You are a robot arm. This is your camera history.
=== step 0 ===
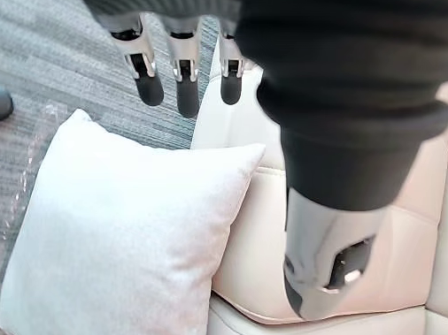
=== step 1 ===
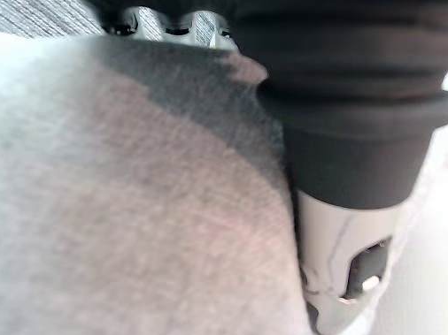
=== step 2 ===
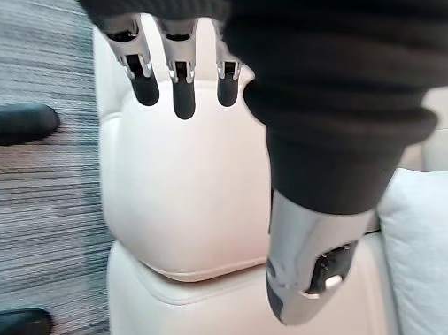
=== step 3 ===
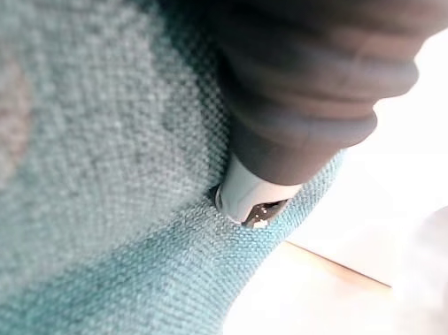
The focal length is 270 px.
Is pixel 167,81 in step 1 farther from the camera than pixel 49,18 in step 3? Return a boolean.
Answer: true
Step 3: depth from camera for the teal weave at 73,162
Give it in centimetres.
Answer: 6.6 cm
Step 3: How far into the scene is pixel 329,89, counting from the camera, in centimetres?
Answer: 5.9 cm
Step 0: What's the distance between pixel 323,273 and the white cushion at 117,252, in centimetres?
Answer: 26.8 cm
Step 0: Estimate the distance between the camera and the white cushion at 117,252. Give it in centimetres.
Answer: 29.8 cm
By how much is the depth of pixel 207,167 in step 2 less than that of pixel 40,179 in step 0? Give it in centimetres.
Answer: 15.4 cm
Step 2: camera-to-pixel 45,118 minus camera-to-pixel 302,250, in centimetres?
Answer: 44.4 cm
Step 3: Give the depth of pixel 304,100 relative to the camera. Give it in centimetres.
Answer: 6.3 cm
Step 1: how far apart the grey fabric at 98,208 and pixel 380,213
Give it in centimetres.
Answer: 6.5 cm
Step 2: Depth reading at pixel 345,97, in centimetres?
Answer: 5.1 cm
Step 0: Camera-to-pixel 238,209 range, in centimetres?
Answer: 36.3 cm
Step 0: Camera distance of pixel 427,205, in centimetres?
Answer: 60.9 cm
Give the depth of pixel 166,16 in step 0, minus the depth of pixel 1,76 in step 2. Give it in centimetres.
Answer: -41.5 cm
